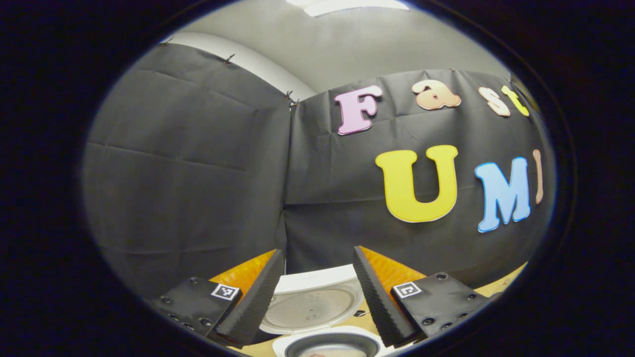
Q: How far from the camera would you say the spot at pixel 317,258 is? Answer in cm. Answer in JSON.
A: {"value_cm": 68.5}
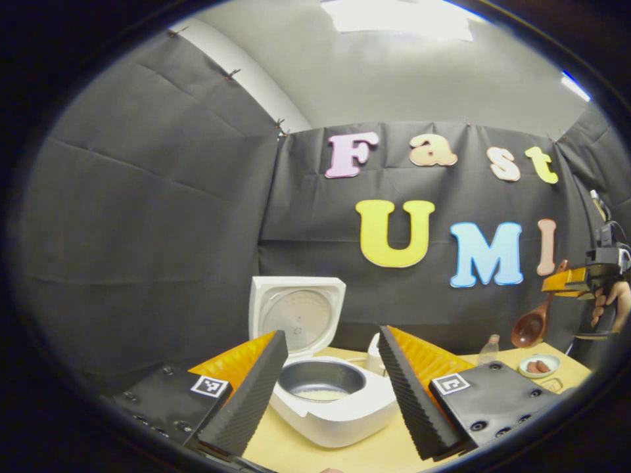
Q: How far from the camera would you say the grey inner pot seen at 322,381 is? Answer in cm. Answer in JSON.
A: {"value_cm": 46.4}
